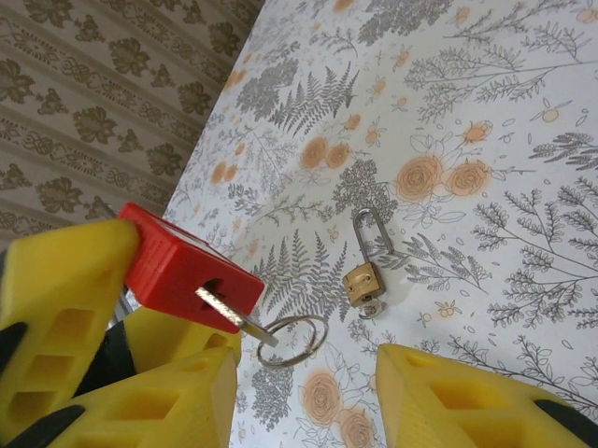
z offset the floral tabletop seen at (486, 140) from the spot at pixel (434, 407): 20.7 cm
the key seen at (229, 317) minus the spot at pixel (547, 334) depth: -9.0 cm
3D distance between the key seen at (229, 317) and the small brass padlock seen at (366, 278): 19.1 cm
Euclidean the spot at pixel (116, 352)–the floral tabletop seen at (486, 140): 27.2 cm
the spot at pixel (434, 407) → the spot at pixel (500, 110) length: 26.8 cm
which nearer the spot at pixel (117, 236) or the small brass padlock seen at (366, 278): the spot at pixel (117, 236)
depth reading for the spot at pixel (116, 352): 16.0 cm
